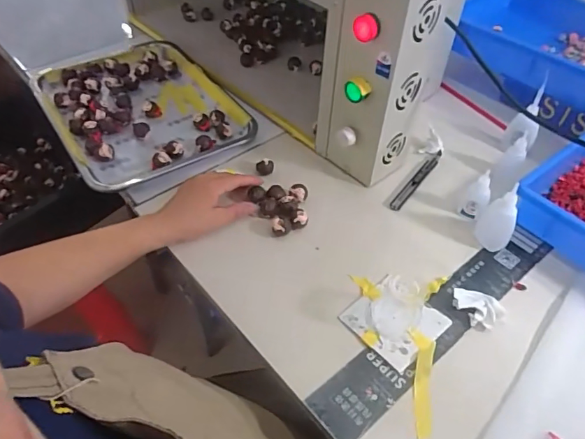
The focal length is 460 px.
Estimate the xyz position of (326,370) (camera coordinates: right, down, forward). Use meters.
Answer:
(0.035, 0.156, 0.472)

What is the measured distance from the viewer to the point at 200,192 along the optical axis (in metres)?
0.57

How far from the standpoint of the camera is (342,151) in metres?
0.65

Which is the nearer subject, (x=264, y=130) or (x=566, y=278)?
(x=566, y=278)

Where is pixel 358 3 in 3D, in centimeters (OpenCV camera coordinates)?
(7.3, -23.8, 50.9)

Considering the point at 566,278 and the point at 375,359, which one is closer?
the point at 375,359

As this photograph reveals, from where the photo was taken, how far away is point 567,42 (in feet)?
2.71

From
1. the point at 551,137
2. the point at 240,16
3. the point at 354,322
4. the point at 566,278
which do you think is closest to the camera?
the point at 354,322

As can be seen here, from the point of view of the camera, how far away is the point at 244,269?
557 millimetres

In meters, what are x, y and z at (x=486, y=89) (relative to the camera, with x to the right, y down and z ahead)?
(0.353, -0.236, 0.832)

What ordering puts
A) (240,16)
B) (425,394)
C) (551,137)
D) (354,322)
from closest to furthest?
(425,394) < (354,322) < (551,137) < (240,16)

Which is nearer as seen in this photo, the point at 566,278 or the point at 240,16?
the point at 566,278

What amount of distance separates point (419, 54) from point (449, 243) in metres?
0.24

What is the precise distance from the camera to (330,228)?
1.983 feet

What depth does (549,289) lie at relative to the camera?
0.55 m

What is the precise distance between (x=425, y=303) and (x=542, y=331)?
0.419 ft

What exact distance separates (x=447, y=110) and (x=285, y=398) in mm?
590

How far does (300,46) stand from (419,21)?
42.9 cm

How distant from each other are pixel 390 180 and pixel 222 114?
28.2cm

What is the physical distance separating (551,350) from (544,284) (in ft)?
0.30

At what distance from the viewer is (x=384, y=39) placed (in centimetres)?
51.2

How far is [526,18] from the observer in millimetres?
890

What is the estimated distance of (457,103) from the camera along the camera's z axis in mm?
826
